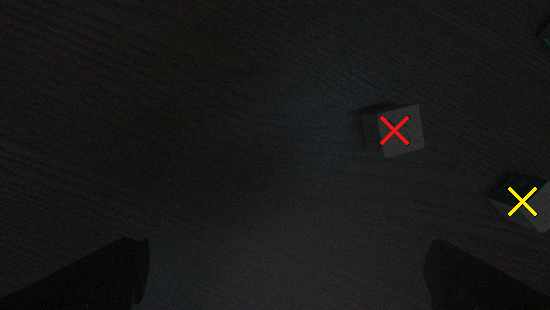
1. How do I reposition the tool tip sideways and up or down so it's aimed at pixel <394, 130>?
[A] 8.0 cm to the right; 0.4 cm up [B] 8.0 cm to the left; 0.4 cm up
[A] 8.0 cm to the right; 0.4 cm up
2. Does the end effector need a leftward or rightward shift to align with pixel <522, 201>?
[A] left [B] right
[B] right
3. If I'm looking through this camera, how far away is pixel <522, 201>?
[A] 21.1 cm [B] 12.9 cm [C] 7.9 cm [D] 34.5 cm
[A] 21.1 cm
